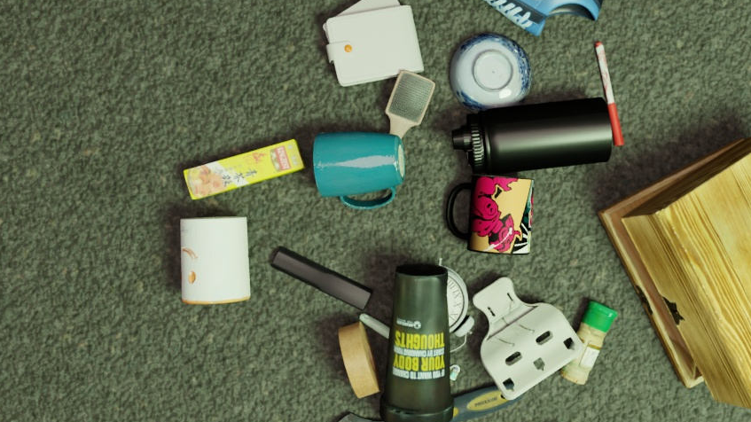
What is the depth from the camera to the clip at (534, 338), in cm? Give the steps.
Opposite edges: (487, 285), (547, 377)
Real span parallel to the image plane ≈ 14.8 cm
Apparent span = sqrt((547 - 487)^2 + (377 - 285)^2) = 110 px
Focal length ≈ 810 px
Distance from the camera = focal length * real span / apparent span = 810 * 14.8 / 110 = 109.0 cm
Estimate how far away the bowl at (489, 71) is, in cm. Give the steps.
Opposite edges: (449, 71), (530, 71)
Real span parallel to the image plane ≈ 10.7 cm
Apparent span = 530 - 449 = 81 px
Distance from the camera = focal length * real span / apparent span = 810 * 10.7 / 81 = 107.0 cm
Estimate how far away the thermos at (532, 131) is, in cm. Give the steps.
Opposite edges: (453, 147), (611, 127)
Real span parallel to the image plane ≈ 20.8 cm
Apparent span = sqrt((611 - 453)^2 + (147 - 127)^2) = 159 px
Distance from the camera = focal length * real span / apparent span = 810 * 20.8 / 159 = 106.0 cm
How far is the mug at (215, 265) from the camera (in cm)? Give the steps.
Opposite edges: (215, 216), (215, 304)
Real span parallel to the image plane ≈ 11.1 cm
Apparent span = 304 - 216 = 88 px
Distance from the camera = focal length * real span / apparent span = 810 * 11.1 / 88 = 102.2 cm
